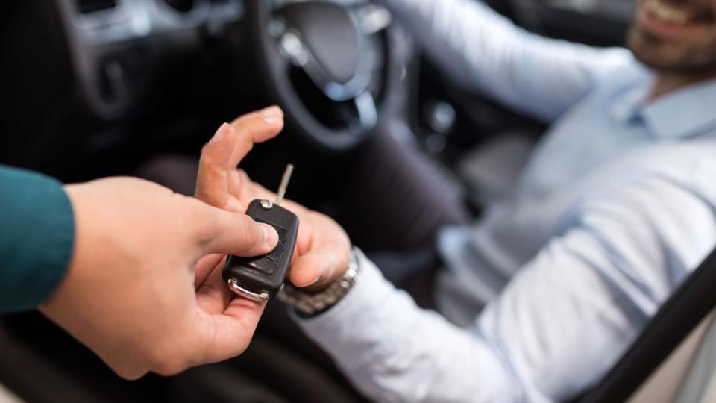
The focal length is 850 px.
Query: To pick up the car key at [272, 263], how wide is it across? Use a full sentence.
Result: The width across the car key at [272, 263] works out to 4.0 cm.
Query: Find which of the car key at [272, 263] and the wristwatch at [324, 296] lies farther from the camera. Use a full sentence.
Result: From the camera's viewpoint, the farther of the car key at [272, 263] and the wristwatch at [324, 296] is the wristwatch.
